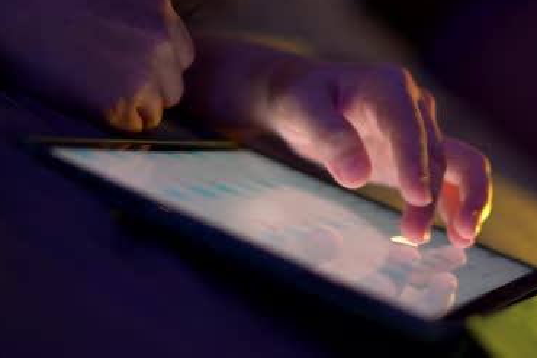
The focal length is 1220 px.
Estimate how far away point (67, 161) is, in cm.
49.7
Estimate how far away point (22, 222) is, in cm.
48.3
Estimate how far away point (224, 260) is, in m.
0.49
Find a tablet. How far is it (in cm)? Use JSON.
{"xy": [305, 232], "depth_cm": 52.5}
